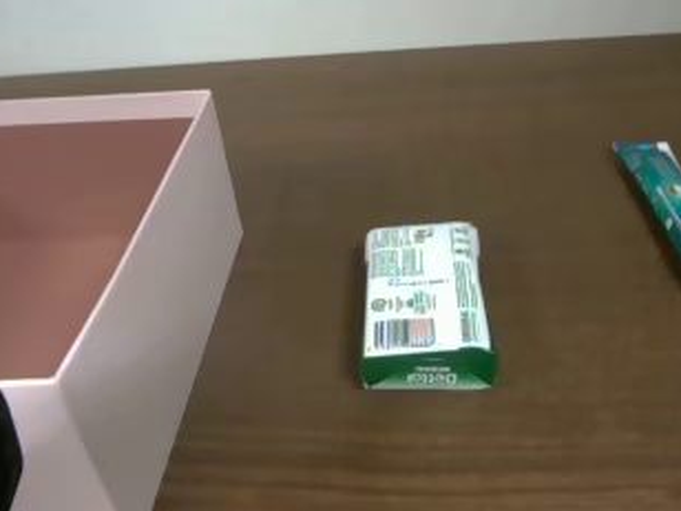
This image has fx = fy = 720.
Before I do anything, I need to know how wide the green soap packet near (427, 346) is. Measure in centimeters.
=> That'd be about 5.1cm.
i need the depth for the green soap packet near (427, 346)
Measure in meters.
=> The camera is 0.292m from the green soap packet near (427, 346).
